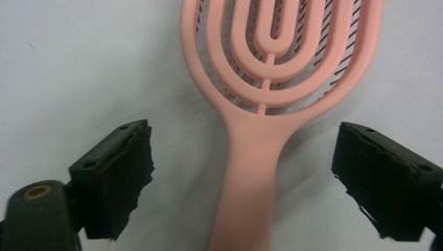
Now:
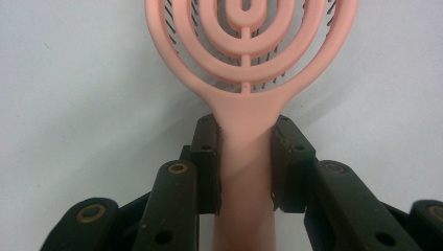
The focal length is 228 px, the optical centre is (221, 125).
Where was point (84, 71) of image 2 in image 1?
[77, 76]
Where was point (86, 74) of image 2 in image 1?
[79, 79]
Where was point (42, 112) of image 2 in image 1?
[26, 120]
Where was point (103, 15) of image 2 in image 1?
[101, 16]
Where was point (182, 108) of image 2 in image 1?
[187, 117]
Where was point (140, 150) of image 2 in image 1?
hidden
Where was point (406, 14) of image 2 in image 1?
[416, 26]
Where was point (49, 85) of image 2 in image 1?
[36, 90]
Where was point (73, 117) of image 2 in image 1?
[63, 126]
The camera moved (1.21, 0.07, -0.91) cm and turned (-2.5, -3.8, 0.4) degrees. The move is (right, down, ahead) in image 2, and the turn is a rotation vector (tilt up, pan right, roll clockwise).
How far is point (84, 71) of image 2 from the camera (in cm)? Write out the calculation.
Same point in image 1: (77, 76)
Lens distortion: small
With the camera's turn undone = (77, 76) rotated by (2.5, 3.8, -0.4) degrees = (96, 69)
Shift in x = 96 - 84 = 12 px
Pixels from centre = 96 - 221 = -125 px
Depth = (focal length * move right - pixels from centre * move ahead) / shift = (228 * 1.21 - (-125) * (-0.91)) / 12 = (275.88 - 113.75) / 12 = 162.13 / 12 = 13.5 cm
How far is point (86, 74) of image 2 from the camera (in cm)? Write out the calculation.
Same point in image 1: (79, 79)
Lens distortion: small
With the camera's turn undone = (79, 79) rotated by (2.5, 3.8, -0.4) degrees = (98, 71)
Shift in x = 98 - 86 = 12 px
Pixels from centre = 98 - 221 = -123 px
Depth = (focal length * move right - pixels from centre * move ahead) / shift = (228 * 1.21 - (-123) * (-0.91)) / 12 = (275.88 - 111.93) / 12 = 163.95 / 12 = 13.7 cm
